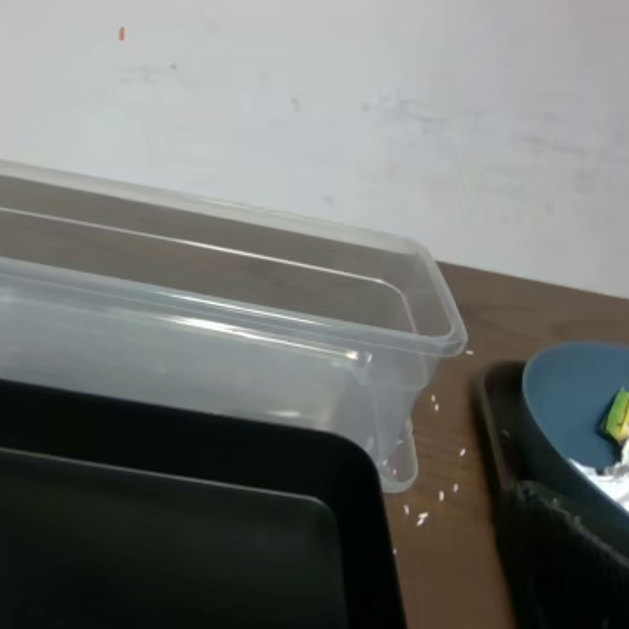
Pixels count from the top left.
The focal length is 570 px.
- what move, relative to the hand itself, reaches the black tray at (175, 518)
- 3.0 cm to the left; 14.4 cm down; 14.0 cm forward
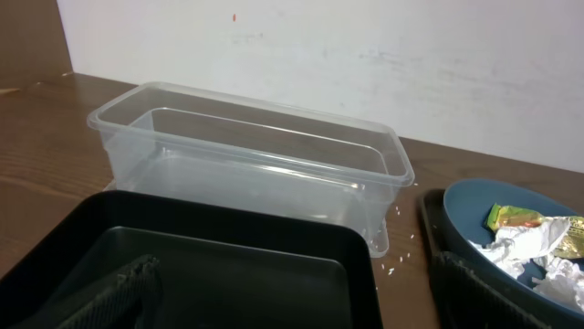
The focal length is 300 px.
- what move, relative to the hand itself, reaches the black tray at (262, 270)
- 3.0 cm to the left; 14.4 cm down; 14.0 cm forward
